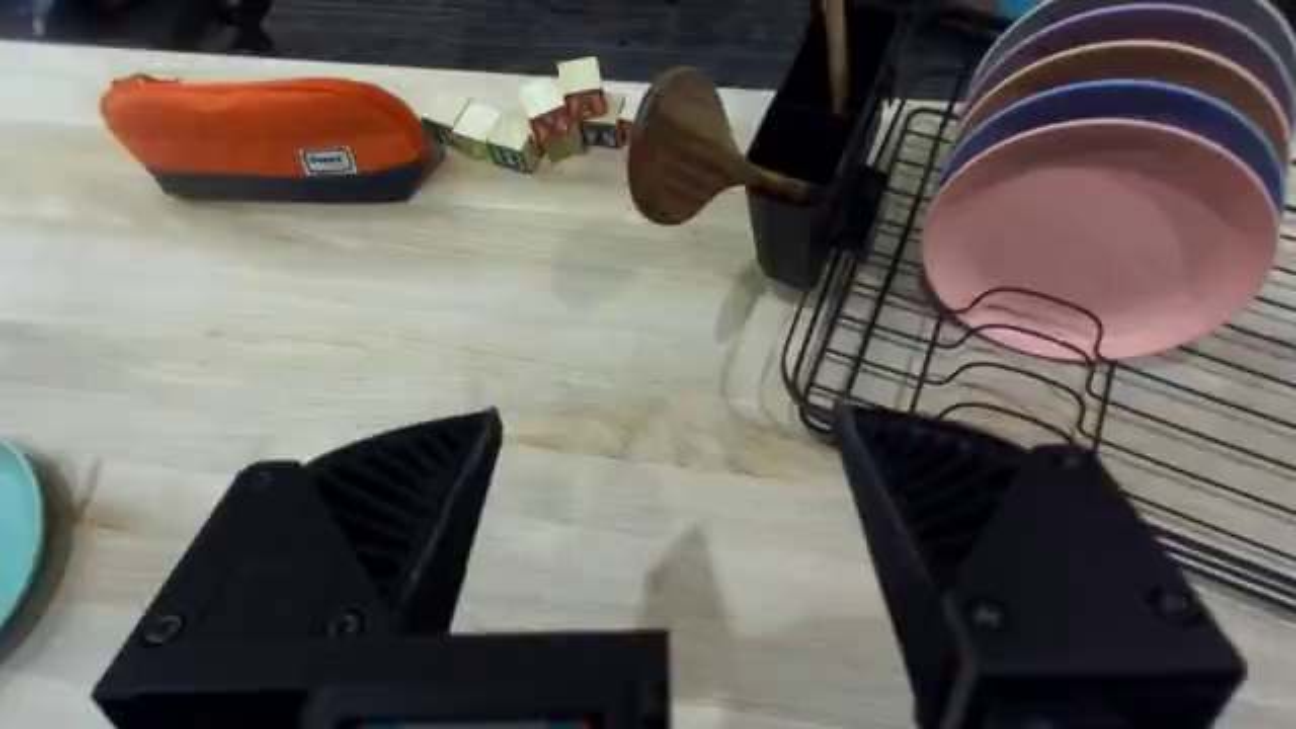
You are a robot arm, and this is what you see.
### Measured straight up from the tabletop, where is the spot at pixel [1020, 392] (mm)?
0

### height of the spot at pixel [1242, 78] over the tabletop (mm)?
167

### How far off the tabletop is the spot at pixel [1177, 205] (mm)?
117

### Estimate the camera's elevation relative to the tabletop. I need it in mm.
473

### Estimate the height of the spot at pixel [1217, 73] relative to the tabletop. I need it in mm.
167

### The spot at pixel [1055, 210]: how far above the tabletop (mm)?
96

